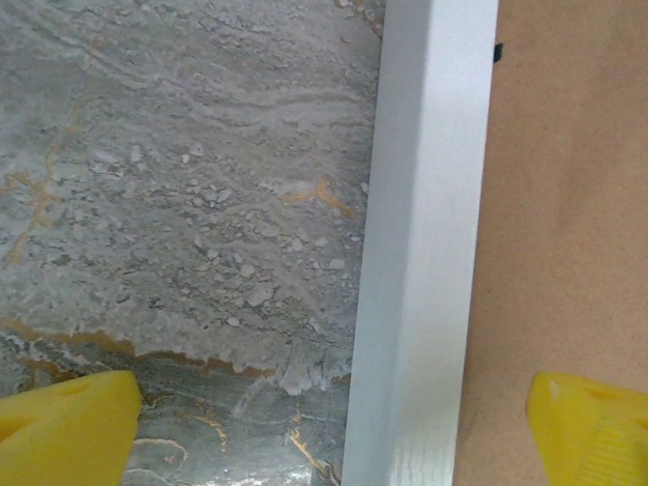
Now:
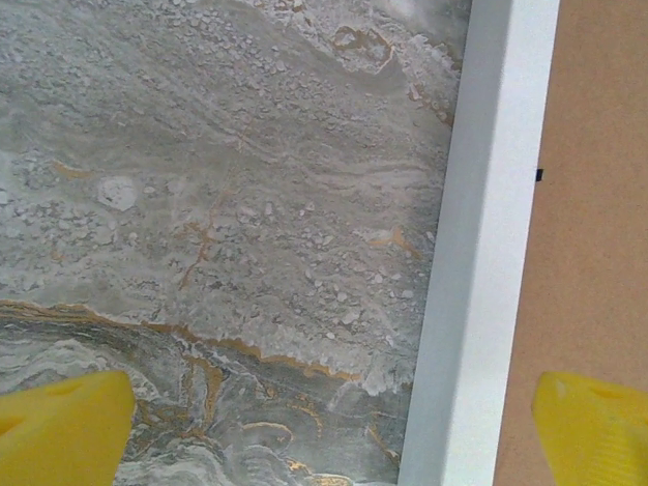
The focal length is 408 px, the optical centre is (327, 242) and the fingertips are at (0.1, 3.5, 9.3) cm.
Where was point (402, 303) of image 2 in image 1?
[330, 276]
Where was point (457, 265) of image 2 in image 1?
[394, 224]
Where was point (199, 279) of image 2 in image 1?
[35, 252]
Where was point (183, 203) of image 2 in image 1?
[2, 145]
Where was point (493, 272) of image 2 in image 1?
[440, 231]
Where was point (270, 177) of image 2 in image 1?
[137, 109]
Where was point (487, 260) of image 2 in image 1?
[427, 213]
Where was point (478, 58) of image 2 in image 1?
out of view
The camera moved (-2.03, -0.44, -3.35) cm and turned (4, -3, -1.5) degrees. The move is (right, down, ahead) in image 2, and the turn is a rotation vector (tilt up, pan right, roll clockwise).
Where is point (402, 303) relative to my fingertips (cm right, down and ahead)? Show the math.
Match in image 1: (330, 276)
Lens distortion: small
Corrected for the turn = (330, 276) rotated by (-4, 3, 1.5) degrees = (350, 305)
Shift in x = 350 - 402 = -52 px
Pixels from centre = 350 - 327 = 23 px
Depth = (focal length × move right - pixels from centre × move ahead) / shift = (408 × (-2.03) - 23 × (-3.35)) / (-52) = (-828.24 - (-77.05)) / (-52) = -751.19 / (-52) = 14.4 cm
Right of the camera = (x - centre x) × depth / focal length = (402 - 327) × 14.4 / 408 = 2.6 cm
Down from the camera = (y - centre y) × depth / focal length = (303 - 242) × 14.4 / 408 = 2.2 cm
Offset = (right, down, depth) - fingertips = (2.6, 2.2, 14.4) - (0.1, 3.5, 9.3) = (2.5, -1.3, 5.1) cm
Between the fingers? no
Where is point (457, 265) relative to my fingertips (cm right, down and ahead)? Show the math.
Match in image 1: (394, 224)
Lens distortion: small
Corrected for the turn = (394, 224) rotated by (-4, 3, 1.5) degrees = (416, 255)
Shift in x = 416 - 457 = -41 px
Pixels from centre = 416 - 327 = 89 px
Depth = (focal length × move right - pixels from centre × move ahead) / shift = (408 × (-2.03) - 89 × (-3.35)) / (-41) = (-828.24 - (-298.15)) / (-41) = -530.09 / (-41) = 12.9 cm
Right of the camera = (x - centre x) × depth / focal length = (457 - 327) × 12.9 / 408 = 4.1 cm
Down from the camera = (y - centre y) × depth / focal length = (265 - 242) × 12.9 / 408 = 0.7 cm
Offset = (right, down, depth) - fingertips = (4.1, 0.7, 12.9) - (0.1, 3.5, 9.3) = (4.0, -2.8, 3.6) cm
Between the fingers? no
